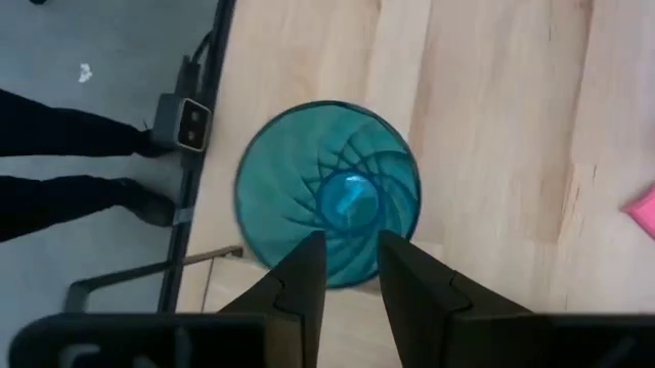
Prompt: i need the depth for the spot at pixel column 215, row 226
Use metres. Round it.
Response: 0.33 m or so.

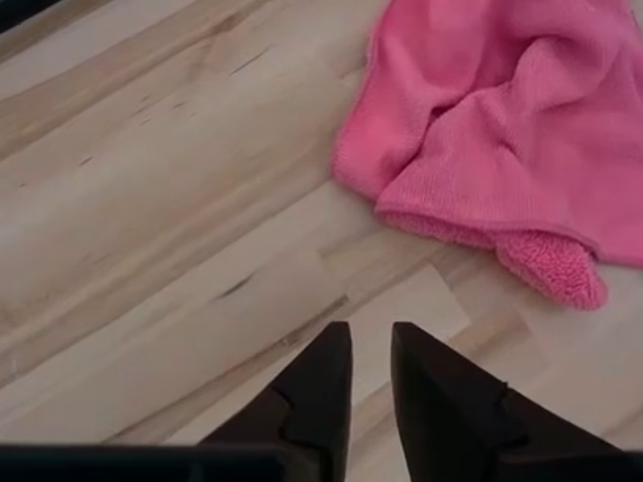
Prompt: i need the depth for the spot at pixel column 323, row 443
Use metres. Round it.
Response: 0.06 m or so.

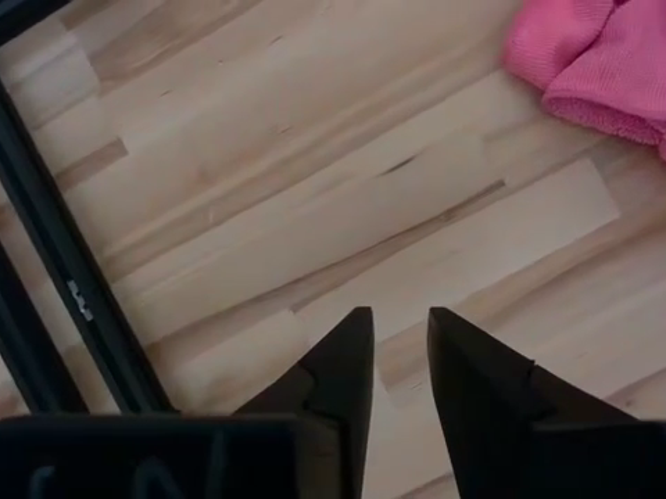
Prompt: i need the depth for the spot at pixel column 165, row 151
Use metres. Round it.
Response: 0.30 m or so.

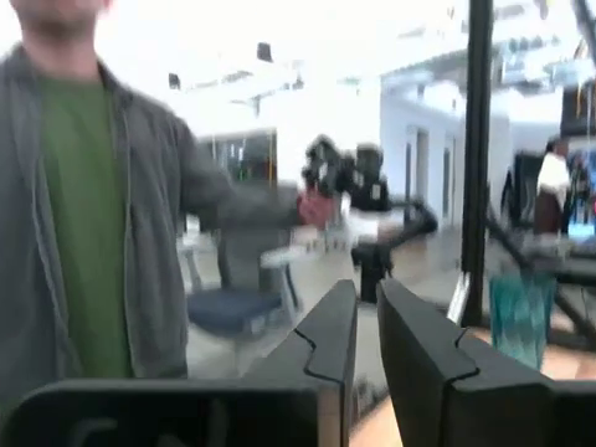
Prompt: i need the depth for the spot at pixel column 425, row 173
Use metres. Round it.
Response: 5.27 m or so.

